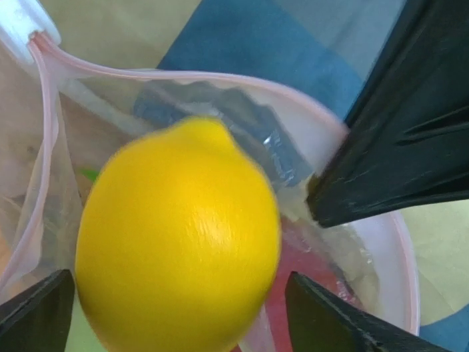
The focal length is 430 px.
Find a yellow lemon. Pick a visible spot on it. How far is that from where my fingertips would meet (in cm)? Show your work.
Where the fingertips would meet: at (179, 283), depth ~ 14.9 cm
Yellow lemon: at (177, 253), depth ~ 12.1 cm
Ahead = object depth - fingertip depth = 12.1 - 14.9 = -2.8 cm
Right of the fingertips ~ 0.0 cm
Down from the fingertips ~ -1.2 cm
Distance = sqrt(ahead**2 + right**2 + down**2) = sqrt((-2.8)**2 + 0.0**2 + (-1.2)**2) = 3.0 cm
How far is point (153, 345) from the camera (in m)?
0.130
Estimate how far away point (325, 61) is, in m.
0.312
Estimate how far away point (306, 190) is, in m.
0.152
